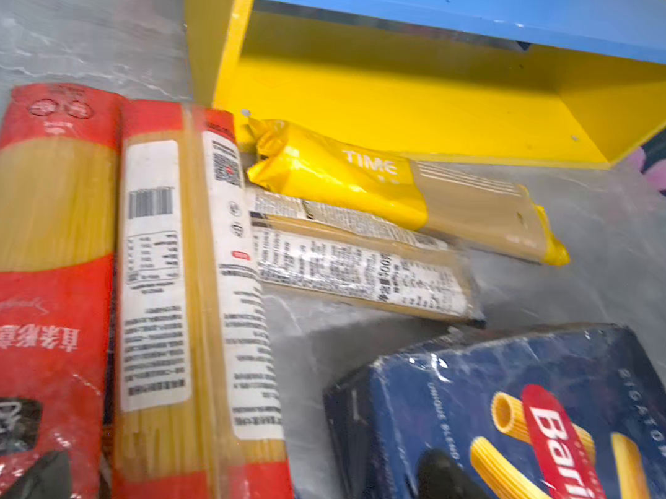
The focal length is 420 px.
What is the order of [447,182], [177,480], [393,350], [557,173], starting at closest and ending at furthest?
1. [177,480]
2. [393,350]
3. [447,182]
4. [557,173]

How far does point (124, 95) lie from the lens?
34.4 cm

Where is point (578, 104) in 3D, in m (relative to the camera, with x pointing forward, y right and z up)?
(0.606, 0.305, 0.176)

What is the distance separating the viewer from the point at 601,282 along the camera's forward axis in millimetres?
468

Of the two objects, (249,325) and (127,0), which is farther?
(127,0)

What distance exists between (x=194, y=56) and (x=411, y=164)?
0.229m

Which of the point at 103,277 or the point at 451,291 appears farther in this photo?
the point at 451,291

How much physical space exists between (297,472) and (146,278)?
14.4cm

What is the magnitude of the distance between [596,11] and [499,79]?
0.565 ft

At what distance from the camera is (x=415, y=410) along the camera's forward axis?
23.4 centimetres

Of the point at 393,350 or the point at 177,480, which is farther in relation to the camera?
the point at 393,350

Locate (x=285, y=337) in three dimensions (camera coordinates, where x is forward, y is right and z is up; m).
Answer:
(0.295, -0.036, -0.058)

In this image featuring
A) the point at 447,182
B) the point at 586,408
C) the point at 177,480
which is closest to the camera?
the point at 177,480

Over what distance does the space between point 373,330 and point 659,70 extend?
1.464 ft

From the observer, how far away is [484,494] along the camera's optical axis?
0.085m

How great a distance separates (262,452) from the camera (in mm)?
199

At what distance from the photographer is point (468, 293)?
0.347 metres

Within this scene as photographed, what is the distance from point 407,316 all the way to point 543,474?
12.7 cm

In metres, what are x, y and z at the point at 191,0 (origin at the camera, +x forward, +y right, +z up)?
(0.394, -0.144, 0.237)

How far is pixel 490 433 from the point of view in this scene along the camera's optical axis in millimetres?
249

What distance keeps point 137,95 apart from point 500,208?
1.133ft

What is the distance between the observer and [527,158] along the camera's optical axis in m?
0.519

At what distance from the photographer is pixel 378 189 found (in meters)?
0.353
